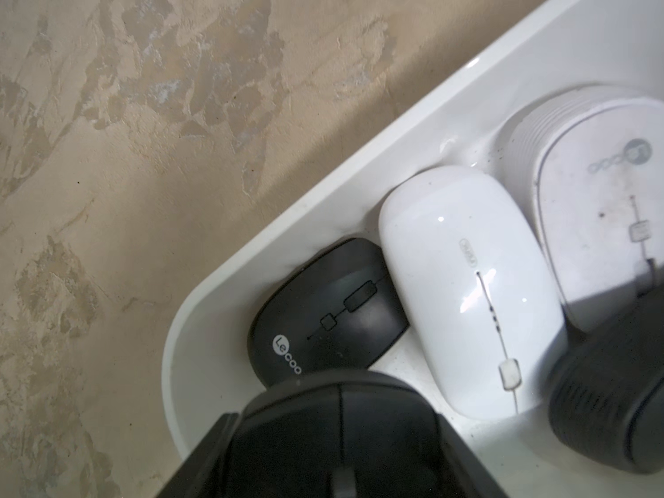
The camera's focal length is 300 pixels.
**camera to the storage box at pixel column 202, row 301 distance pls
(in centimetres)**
11.8 centimetres

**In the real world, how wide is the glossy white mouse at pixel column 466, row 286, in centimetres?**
5.7 centimetres

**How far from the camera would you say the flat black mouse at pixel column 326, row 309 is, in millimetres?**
141 millimetres

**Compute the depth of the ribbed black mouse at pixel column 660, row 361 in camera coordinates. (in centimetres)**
9.6 centimetres

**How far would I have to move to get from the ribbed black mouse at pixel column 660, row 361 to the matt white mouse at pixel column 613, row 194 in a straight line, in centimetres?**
5.5 centimetres

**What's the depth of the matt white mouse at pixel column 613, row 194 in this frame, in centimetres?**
10.9 centimetres

